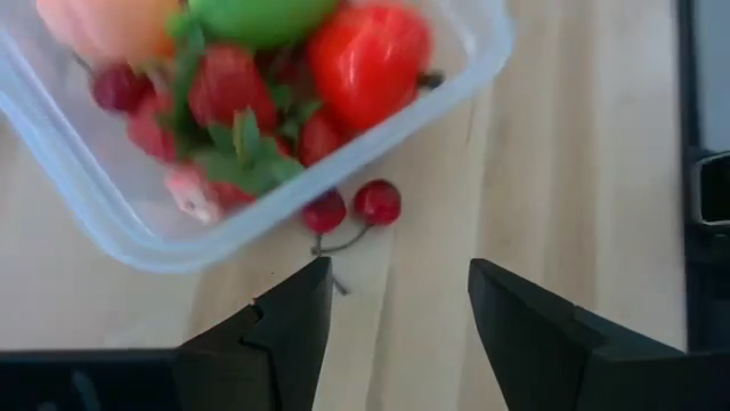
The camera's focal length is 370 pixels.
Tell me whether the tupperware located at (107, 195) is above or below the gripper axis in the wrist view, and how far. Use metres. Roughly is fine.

0.02 metres up

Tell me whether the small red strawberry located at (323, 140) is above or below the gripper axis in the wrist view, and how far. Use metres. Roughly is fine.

0.03 metres up

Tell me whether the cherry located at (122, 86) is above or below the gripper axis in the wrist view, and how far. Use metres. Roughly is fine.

0.05 metres up

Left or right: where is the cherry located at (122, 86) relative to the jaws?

Left

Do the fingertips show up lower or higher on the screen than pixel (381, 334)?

Higher

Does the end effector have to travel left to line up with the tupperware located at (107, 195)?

Yes

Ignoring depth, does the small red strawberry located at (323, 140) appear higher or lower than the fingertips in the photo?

Higher

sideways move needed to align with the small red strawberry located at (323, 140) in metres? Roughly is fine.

0.03 metres left

